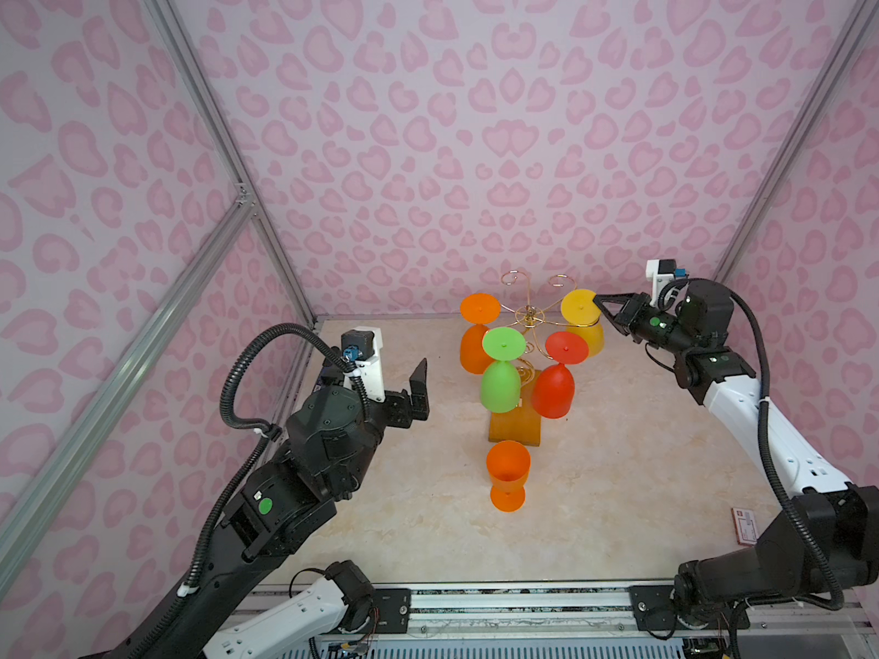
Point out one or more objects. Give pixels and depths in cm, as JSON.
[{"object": "wooden rack base", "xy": [520, 423], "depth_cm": 98.3}]
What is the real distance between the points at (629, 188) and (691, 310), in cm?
48.6
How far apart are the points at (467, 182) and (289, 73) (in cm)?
40.0
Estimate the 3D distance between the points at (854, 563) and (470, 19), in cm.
96.7
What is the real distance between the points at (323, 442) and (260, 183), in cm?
80.8
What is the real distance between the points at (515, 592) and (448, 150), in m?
0.920
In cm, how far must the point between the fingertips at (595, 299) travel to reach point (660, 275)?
11.8
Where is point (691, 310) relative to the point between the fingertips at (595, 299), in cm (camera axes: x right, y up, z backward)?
9.8, -3.7, 16.0
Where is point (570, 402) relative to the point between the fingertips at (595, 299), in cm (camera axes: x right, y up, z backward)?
-3.9, -19.9, -4.0
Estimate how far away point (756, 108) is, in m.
0.839
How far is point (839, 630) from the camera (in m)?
0.728
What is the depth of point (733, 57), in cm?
77.4
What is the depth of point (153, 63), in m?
0.698
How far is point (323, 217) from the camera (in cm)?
101.5
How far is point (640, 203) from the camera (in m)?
1.001
